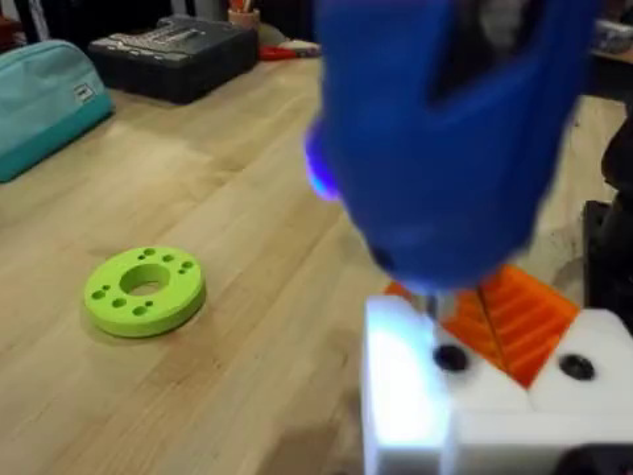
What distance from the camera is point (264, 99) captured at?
29.08 inches

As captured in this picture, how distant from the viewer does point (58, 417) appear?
31.4 centimetres

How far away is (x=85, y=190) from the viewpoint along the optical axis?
1.718 ft

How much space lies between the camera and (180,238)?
0.465 m

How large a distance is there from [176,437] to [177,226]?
227mm

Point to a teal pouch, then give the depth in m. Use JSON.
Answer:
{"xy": [5, 98], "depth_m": 0.532}

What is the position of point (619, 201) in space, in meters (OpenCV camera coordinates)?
(0.281, -0.034, 0.430)

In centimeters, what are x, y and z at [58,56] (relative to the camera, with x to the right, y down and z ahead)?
(-31.1, -21.9, 60.2)

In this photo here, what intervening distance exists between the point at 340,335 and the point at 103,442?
0.175m

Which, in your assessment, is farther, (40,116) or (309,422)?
(40,116)

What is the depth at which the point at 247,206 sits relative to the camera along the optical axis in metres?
0.513

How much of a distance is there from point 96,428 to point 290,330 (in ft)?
0.475

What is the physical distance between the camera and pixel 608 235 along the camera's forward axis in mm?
440

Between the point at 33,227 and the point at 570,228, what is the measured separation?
54.6 centimetres

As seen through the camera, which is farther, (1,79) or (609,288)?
(1,79)

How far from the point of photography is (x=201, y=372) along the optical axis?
13.56 inches

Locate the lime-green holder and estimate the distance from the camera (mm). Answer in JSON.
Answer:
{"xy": [143, 286], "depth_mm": 407}

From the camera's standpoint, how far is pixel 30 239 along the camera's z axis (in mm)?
454

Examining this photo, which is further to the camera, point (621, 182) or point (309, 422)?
point (621, 182)
